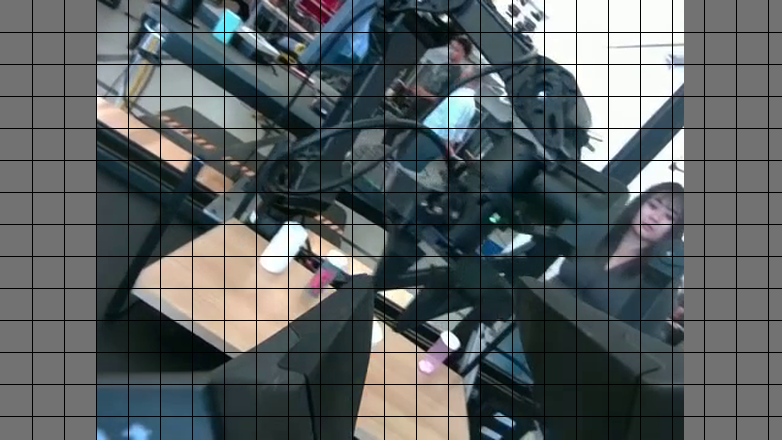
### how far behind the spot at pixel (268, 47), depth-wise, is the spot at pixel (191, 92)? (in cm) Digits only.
228

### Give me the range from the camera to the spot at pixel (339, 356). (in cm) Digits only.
7

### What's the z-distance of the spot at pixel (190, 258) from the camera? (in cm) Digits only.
42

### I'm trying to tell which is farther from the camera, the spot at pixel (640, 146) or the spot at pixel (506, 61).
spot at pixel (640, 146)

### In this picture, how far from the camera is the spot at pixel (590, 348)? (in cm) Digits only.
7

